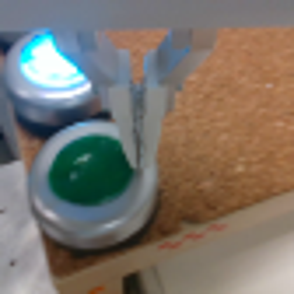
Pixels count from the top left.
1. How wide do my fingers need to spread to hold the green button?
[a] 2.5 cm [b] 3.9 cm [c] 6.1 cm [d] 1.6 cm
b
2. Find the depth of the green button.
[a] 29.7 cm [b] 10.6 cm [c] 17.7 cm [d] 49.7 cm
c
